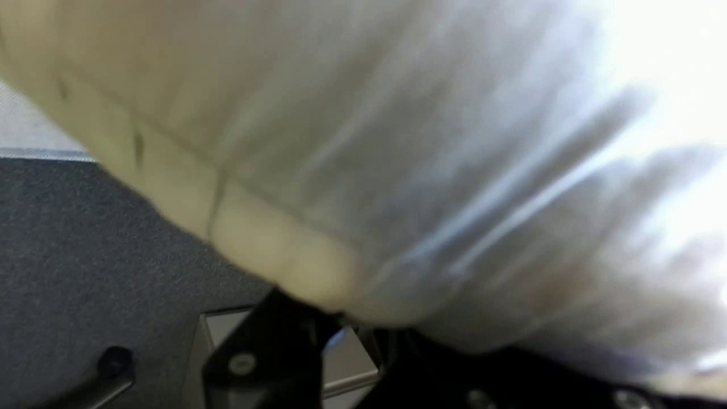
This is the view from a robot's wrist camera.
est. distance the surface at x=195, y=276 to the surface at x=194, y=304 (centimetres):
10.8
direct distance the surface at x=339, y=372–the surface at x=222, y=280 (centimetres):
44.2
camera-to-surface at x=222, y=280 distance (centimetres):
123.7
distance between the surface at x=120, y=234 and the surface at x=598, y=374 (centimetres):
112.8
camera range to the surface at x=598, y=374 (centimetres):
7.6
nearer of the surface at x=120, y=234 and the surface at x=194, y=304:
surface at x=120, y=234
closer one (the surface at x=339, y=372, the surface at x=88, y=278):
surface at x=88, y=278
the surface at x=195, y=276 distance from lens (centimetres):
117.8
